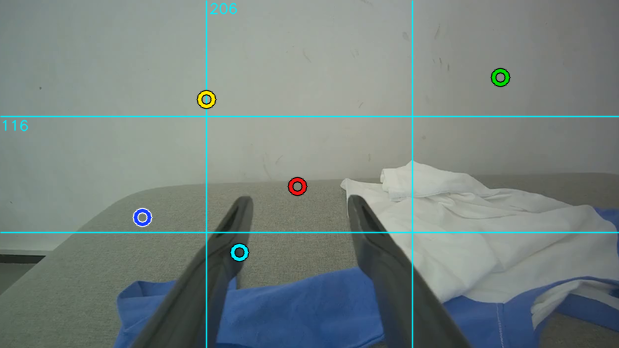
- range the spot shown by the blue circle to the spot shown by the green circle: 741 mm
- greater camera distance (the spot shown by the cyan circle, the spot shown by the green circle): The spot shown by the green circle
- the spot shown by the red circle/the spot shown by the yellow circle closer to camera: The spot shown by the red circle
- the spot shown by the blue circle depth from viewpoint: 388 mm
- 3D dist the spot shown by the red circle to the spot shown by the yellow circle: 303 mm
